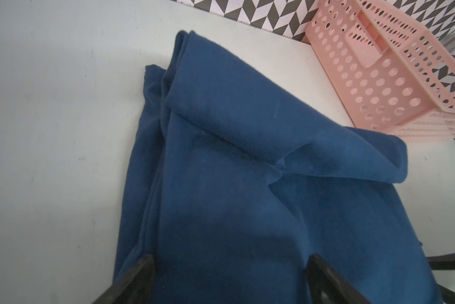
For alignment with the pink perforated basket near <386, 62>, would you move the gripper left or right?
Right
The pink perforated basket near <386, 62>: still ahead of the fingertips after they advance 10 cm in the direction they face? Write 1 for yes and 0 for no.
1
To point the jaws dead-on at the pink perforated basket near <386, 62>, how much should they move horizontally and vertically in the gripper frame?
22.5 cm to the right, 8.9 cm up
